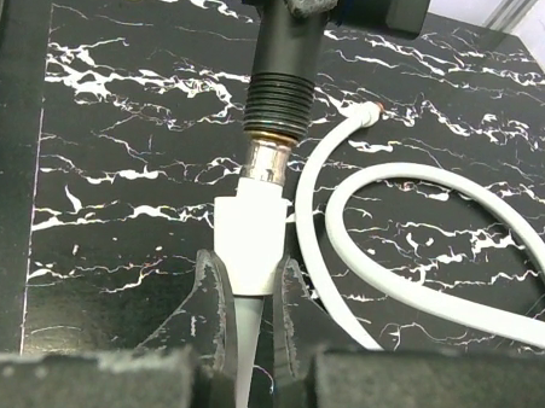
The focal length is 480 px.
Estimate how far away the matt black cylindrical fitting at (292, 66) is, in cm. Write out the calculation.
Physical size: about 1.8 cm
Edge pixels: (254, 60), (315, 71)
Size in the image = sqrt((315 - 254)^2 + (71 - 60)^2) = 62 px
Depth = focal length * physical size / size in the image = 480 * 1.8 / 62 = 13.9 cm
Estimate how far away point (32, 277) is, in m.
0.285
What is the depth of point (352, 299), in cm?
36.0
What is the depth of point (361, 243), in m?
0.396
